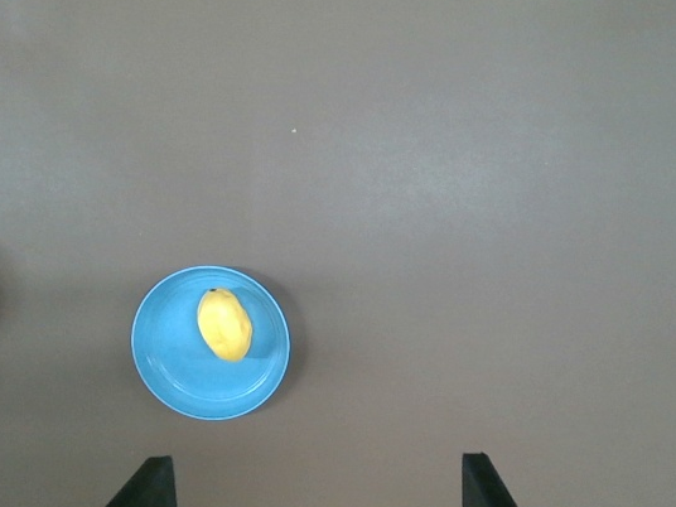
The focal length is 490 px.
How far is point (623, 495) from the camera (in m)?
0.658
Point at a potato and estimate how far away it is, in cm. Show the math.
Position in the image: (223, 324)
Edges: (204, 295), (244, 354)
Size in pixels = sqrt((244 - 204)^2 + (354 - 295)^2) = 71 px
Physical size ≈ 8.4 cm
Depth = focal length * physical size / size in pixels = 490 * 8.4 / 71 = 58.0 cm
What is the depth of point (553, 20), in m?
0.580
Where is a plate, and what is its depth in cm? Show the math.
Position in the image: (165, 360)
Edges: (154, 286), (266, 398)
Size in pixels = sqrt((266 - 154)^2 + (398 - 286)^2) = 158 px
Physical size ≈ 19.6 cm
Depth = focal length * physical size / size in pixels = 490 * 19.6 / 158 = 60.8 cm
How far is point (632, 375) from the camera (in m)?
0.636
